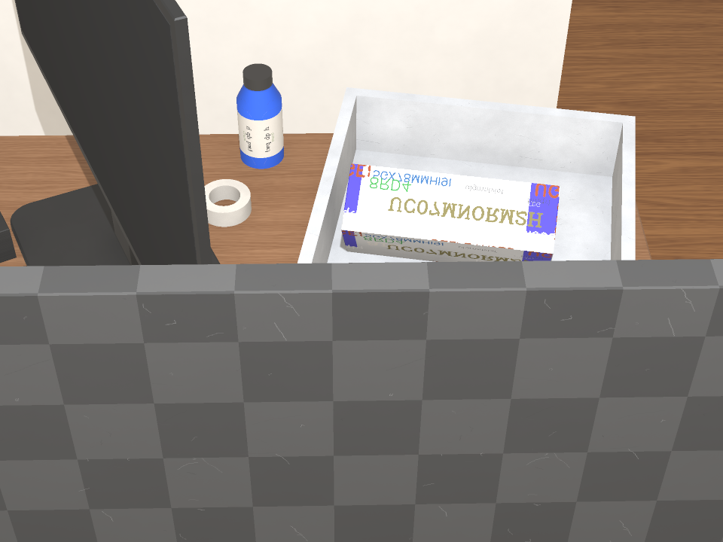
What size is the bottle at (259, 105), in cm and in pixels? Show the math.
Physical size ≈ 11.4 cm
Opposite edges: (257, 63), (262, 168)
Size in pixels = √((262 - 257)² + (168 - 63)²) = 105 px
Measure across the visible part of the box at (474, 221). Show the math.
Physical size ≈ 19.8 cm
Opposite edges: (344, 207), (555, 230)
Size in pixels = √((555 - 344)² + (230 - 207)²) = 212 px
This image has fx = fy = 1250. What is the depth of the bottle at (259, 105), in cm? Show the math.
Depth = focal length · physical size / size in pixels = 1250 · 11.4 / 105 = 135.7 cm
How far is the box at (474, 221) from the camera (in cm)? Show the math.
Depth = focal length · physical size / size in pixels = 1250 · 19.8 / 212 = 116.7 cm
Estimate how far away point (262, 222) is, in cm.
127.4
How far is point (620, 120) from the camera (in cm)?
127.9
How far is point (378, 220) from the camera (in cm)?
117.4
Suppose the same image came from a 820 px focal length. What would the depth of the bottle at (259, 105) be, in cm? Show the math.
Depth = focal length · physical size / size in pixels = 820 · 11.4 / 105 = 89.0 cm
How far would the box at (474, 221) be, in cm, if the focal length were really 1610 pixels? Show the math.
Depth = focal length · physical size / size in pixels = 1610 · 19.8 / 212 = 150.4 cm
